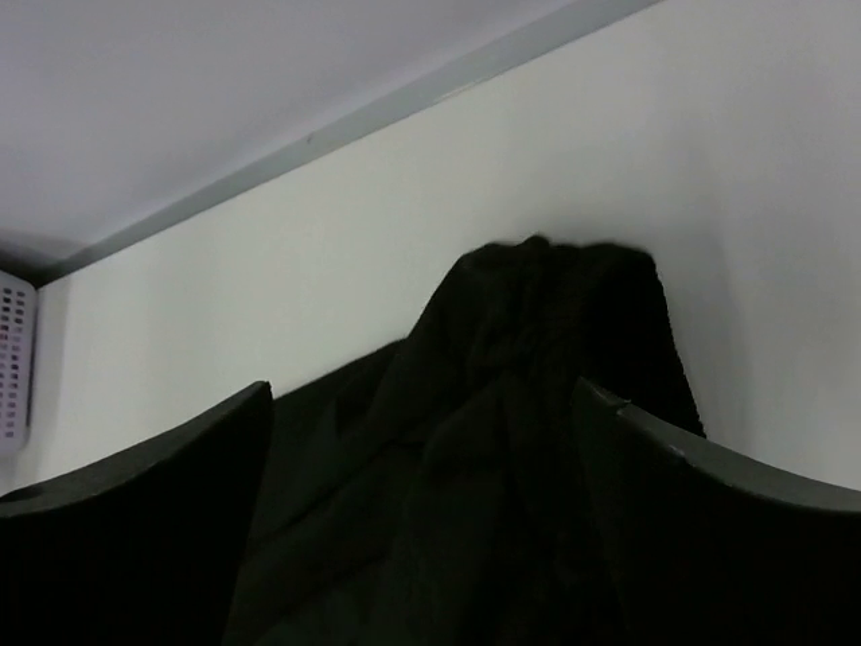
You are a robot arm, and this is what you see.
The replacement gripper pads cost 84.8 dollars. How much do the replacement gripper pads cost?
The replacement gripper pads cost 84.8 dollars.

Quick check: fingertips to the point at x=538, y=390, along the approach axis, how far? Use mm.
53 mm

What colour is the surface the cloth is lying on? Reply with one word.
White

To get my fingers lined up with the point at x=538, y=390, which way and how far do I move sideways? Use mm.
right: 54 mm

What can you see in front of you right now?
A crumpled piece of dark fabric lies on a pale surface between my two gripper fingers, with part of a perforated plastic item at the left edge.

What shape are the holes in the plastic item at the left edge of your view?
The holes are small and roughly rectangular.

